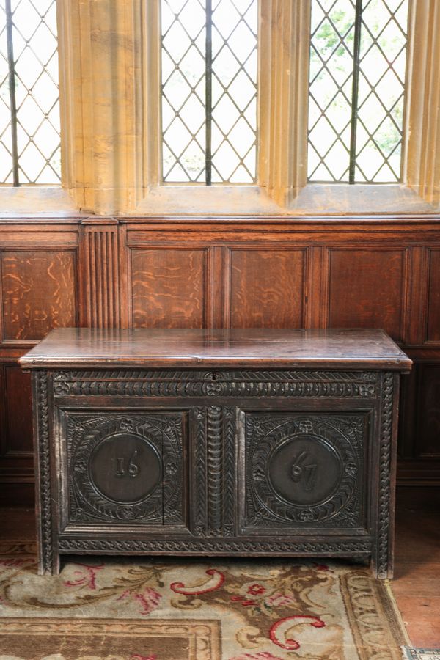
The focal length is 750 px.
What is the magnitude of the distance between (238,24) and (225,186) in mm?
822

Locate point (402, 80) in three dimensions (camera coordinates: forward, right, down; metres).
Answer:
(3.88, 0.95, -1.30)

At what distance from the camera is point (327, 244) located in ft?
12.5

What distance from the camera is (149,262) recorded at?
3861mm

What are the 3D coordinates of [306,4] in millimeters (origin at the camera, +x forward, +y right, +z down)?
(3736, 431, -1632)

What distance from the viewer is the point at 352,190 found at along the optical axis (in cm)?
394

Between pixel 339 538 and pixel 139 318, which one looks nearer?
pixel 339 538

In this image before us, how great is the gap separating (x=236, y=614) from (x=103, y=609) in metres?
0.53

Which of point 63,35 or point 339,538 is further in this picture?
point 63,35

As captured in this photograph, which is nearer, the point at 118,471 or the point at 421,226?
the point at 118,471

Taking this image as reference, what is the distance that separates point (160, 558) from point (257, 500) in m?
0.54

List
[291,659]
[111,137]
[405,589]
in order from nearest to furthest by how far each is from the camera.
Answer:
1. [291,659]
2. [405,589]
3. [111,137]

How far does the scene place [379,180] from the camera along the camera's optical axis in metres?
3.97

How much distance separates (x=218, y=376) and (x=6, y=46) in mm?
2154

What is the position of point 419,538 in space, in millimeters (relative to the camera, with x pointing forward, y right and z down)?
(3592, 962, 1004)

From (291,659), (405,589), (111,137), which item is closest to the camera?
(291,659)

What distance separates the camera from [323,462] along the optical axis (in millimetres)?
3178

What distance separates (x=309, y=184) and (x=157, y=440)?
64.6 inches

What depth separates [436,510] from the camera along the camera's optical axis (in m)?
3.90

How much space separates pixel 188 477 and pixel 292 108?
193cm

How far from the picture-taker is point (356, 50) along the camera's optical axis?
3.85 metres

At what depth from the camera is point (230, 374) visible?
3.12m

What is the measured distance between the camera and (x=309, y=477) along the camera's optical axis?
3.18 metres
